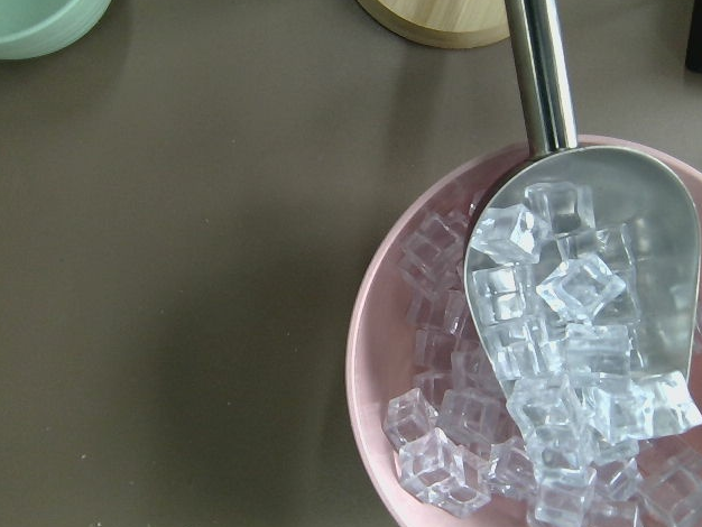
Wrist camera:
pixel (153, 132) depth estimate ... 32 cm
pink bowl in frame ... yep
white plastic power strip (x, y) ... no white plastic power strip in this image
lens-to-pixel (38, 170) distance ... 31 cm
